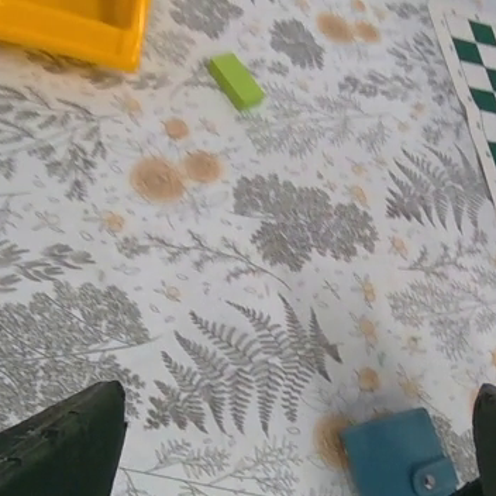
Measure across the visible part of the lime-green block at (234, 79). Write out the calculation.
True span: about 5.3 cm
Endpoints: (218, 57), (253, 105)
Span in the image = sqrt((253 - 218)^2 + (105 - 57)^2) = 59 px
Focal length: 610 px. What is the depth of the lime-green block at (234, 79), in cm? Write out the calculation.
Distance from the camera = focal length * true span / span in the image = 610 * 5.3 / 59 = 54.8 cm
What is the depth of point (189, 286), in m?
0.44
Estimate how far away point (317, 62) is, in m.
0.59
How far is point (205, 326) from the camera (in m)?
0.43
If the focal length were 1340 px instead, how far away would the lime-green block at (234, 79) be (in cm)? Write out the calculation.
Distance from the camera = focal length * true span / span in the image = 1340 * 5.3 / 59 = 120.4 cm
